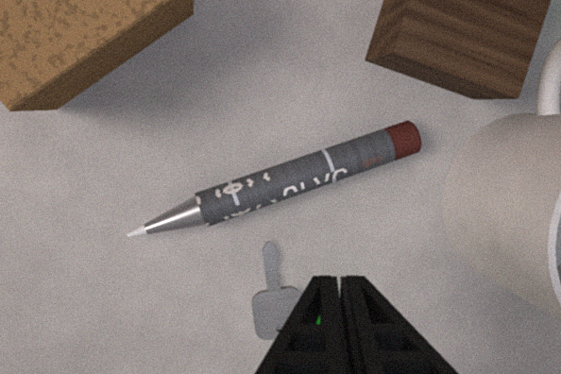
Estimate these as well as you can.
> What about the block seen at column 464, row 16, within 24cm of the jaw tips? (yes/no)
Yes.
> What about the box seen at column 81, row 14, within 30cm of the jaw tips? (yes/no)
Yes.
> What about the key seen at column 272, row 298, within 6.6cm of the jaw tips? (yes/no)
No.
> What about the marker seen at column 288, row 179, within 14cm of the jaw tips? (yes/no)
Yes.
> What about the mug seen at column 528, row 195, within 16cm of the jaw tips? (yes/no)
Yes.
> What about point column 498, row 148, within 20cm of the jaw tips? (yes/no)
Yes.
